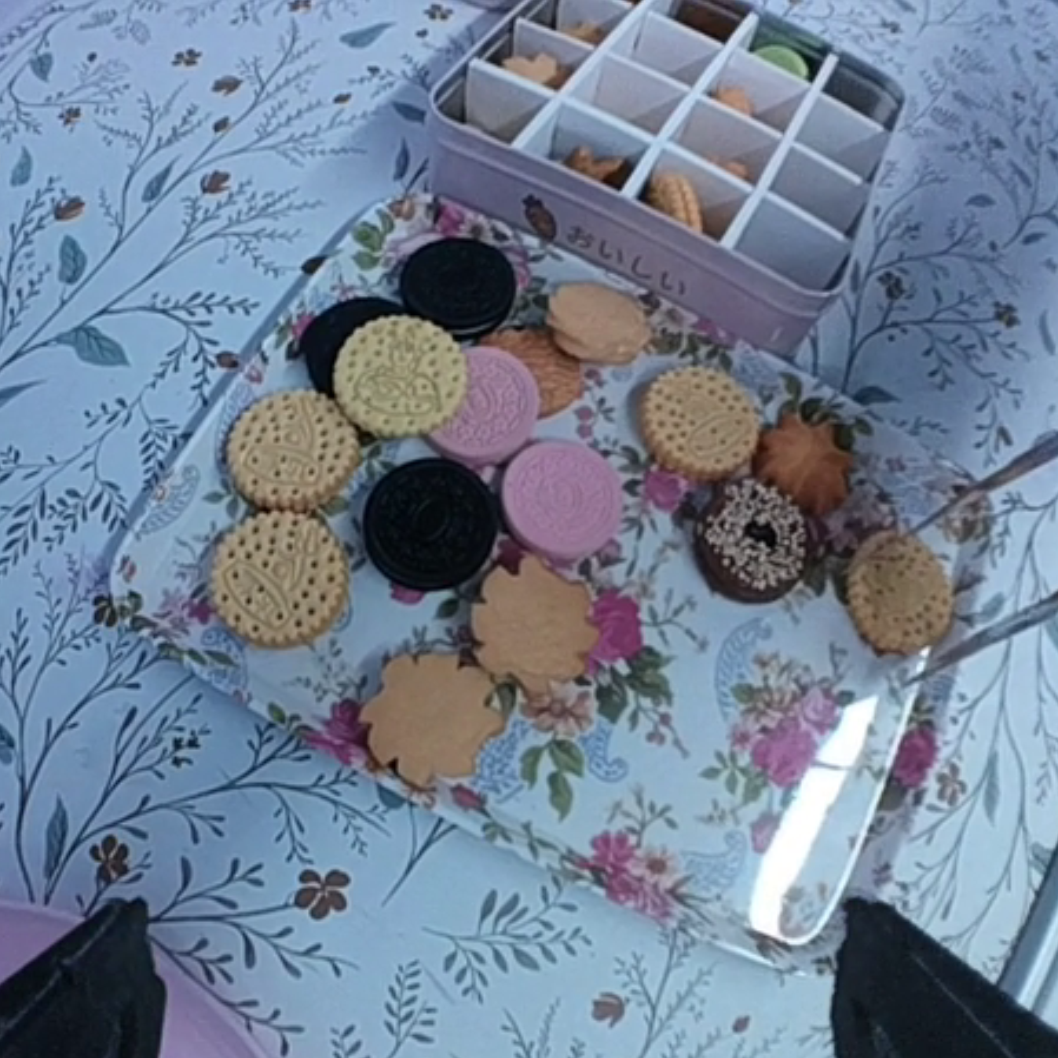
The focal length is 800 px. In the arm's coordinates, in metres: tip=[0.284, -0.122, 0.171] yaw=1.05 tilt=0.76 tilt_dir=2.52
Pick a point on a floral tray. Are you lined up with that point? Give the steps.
Floral tray: pixel (701, 778)
Spot straight below the gripper: (451, 863)
Gap right in the picture ~ 0.086 m
Gap up in the picture ~ 0.026 m
Picture right, in the arm's axes = (cos(yaw), sin(yaw)) = (cos(1.05), sin(1.05)) = (0.498, 0.867)
Picture up, in the arm's axes = (-sin(yaw), cos(yaw)) = (-0.867, 0.498)
Move = gap right * picture right + gap up * picture up = 0.086 * (0.498, 0.867) + 0.026 * (-0.867, 0.498) = (0.020, 0.088) m
New position = tip + move = (0.284, -0.122) + (0.020, 0.088) = (0.304, -0.034) m
Length of the move = sqrt(0.020**2 + 0.088**2) = 0.090 m
Lined up (within 0.02 m)? 0.090 >= 0.02, so no
